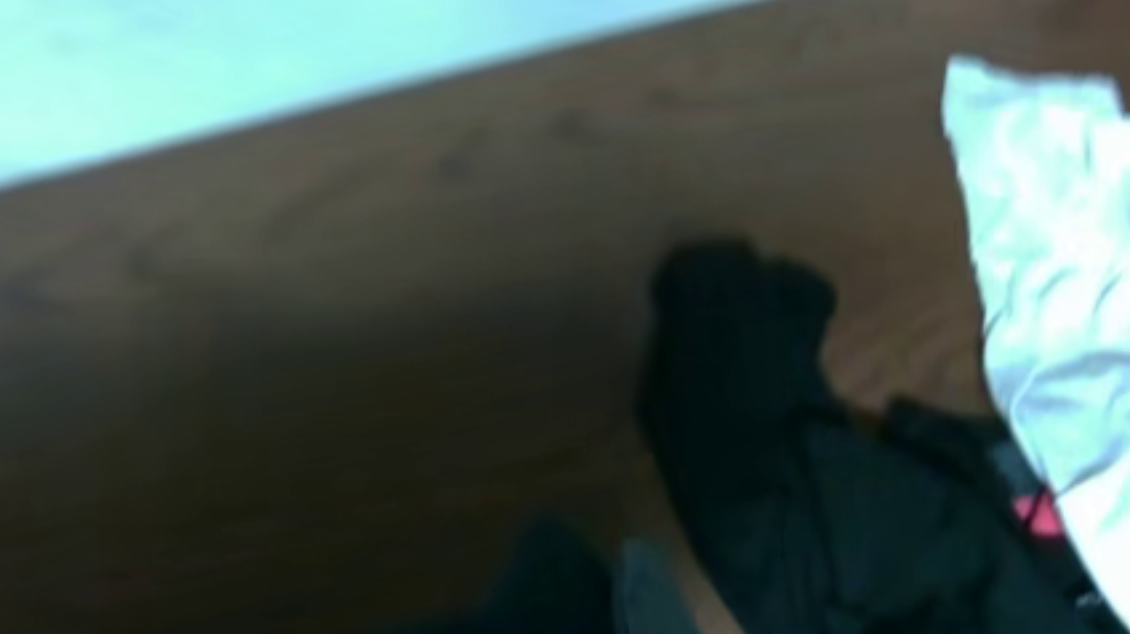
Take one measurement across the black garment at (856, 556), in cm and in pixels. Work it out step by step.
Real span ≈ 16.3 cm
Opposite edges: (743, 625), (995, 472)
Apparent span = √((995 − 743)² + (625 − 472)²) = 295 px
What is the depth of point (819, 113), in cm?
63.7
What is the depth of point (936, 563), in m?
0.45
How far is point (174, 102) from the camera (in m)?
0.65
